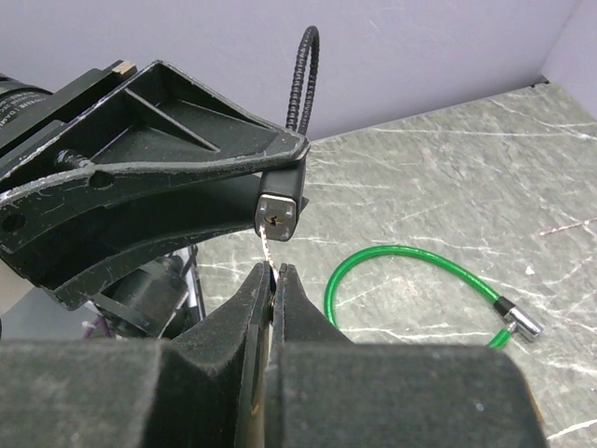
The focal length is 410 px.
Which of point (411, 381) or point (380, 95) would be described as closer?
point (411, 381)

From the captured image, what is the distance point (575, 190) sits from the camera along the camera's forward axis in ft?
2.027

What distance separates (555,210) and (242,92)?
499 mm

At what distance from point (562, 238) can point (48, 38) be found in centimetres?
71.9

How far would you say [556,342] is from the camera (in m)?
0.496

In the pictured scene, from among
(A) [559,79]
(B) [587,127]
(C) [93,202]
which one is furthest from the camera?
(A) [559,79]

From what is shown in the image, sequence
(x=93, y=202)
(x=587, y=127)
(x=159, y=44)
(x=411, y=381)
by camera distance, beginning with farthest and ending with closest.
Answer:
(x=587, y=127) > (x=159, y=44) > (x=93, y=202) > (x=411, y=381)

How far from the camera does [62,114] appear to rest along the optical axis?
16.4 cm

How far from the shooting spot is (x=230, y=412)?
54 mm

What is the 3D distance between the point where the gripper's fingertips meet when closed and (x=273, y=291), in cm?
3.3

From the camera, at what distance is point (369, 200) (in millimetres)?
627

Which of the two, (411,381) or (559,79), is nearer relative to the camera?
(411,381)

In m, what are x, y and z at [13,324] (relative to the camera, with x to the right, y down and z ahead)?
(-0.387, 0.136, 0.537)

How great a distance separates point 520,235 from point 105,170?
582mm

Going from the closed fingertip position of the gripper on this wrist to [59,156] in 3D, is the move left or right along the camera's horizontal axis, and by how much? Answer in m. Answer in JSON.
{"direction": "left", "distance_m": 0.083}

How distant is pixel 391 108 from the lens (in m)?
0.739

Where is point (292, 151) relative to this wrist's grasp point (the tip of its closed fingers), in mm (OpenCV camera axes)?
(6, -47, 15)

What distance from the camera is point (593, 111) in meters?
0.703

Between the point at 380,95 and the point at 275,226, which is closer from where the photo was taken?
the point at 275,226

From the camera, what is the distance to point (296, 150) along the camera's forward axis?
16.5 centimetres

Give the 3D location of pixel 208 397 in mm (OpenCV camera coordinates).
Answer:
(-11, 20, 47)

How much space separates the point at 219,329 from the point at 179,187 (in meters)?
0.093

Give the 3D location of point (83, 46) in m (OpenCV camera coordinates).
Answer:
(-0.266, -0.220, 0.491)

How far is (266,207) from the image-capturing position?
16.6cm

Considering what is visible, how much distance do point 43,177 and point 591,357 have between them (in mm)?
585

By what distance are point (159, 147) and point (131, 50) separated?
42.5 centimetres

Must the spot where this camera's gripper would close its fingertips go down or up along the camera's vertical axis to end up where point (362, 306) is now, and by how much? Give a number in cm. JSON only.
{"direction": "down", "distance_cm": 9.0}
